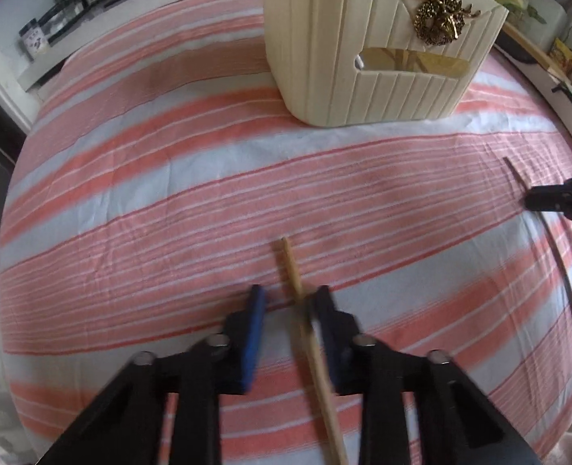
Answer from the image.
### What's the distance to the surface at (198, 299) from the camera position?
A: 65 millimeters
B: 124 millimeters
B

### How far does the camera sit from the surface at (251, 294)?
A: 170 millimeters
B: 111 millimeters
B

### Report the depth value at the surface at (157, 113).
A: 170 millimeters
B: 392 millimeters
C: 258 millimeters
A

